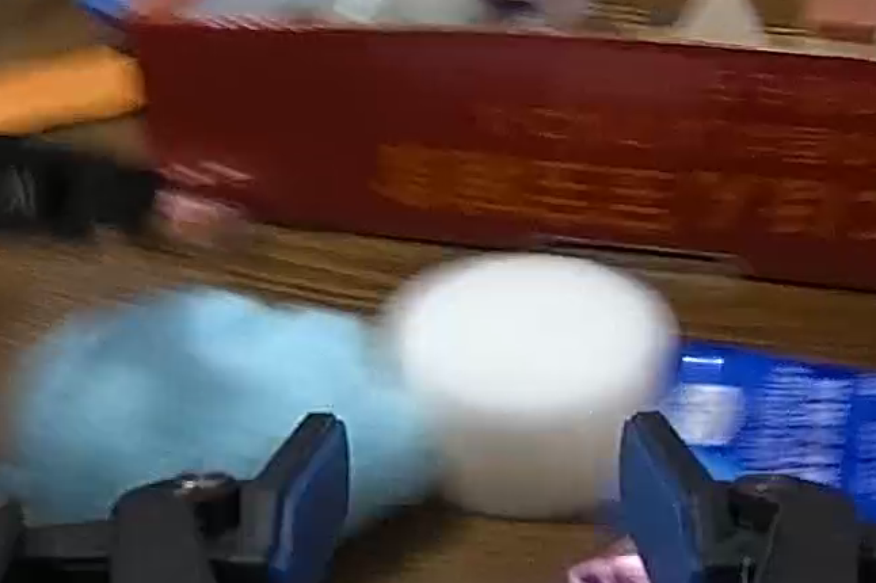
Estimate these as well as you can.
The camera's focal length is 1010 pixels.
Along the viewing direction, how far away is the blue plush at (202,389)?
Answer: 18.9 cm
To grasp the thing at (534,362), what opening width is needed?
Answer: 5.3 cm
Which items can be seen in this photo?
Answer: Dark red box, fluffy light blue object, white-topped round object, blue packet, gripper jaws.
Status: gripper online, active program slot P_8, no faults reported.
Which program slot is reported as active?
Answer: The active program slot is P_8.
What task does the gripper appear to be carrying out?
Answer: The gripper appears to be approaching objects on a wooden surface, possibly to pick one up.
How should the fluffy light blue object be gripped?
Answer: Gently, with a light squeeze.
